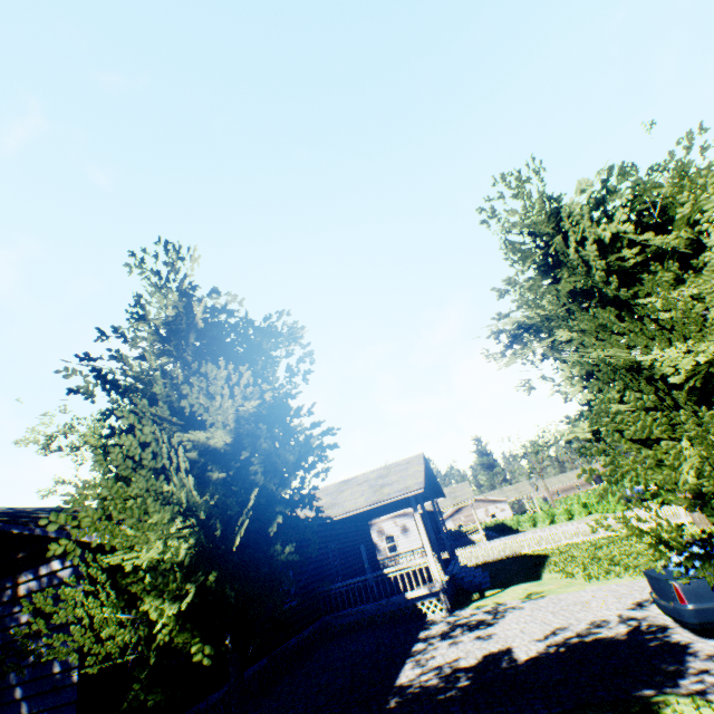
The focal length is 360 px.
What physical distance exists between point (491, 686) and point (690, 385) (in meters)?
7.18

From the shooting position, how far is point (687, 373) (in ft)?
11.8

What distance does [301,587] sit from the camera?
44.9ft

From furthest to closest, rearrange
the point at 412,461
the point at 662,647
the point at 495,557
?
the point at 495,557
the point at 412,461
the point at 662,647

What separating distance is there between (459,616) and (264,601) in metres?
11.2

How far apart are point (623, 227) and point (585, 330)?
135 centimetres

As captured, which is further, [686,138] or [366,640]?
[366,640]

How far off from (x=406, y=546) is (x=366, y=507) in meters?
19.3

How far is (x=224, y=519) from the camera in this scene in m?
4.24

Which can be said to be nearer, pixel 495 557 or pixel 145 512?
pixel 145 512

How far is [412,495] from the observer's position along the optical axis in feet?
49.0

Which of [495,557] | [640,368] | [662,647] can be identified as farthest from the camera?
[495,557]

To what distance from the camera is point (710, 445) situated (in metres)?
3.25

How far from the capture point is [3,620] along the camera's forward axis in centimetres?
694

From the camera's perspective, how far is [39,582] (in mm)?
7023

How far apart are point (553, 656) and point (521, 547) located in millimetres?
22485

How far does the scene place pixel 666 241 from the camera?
4090 mm

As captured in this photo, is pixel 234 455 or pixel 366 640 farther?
pixel 366 640

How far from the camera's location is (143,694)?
3.71 m

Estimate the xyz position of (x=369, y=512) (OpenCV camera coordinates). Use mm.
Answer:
(673, 8167, 18734)

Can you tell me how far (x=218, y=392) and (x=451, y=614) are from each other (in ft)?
43.4

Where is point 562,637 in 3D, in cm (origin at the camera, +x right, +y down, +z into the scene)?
(504, 688, 875)

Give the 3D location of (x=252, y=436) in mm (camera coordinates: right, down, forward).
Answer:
(-1360, 1040, 4656)
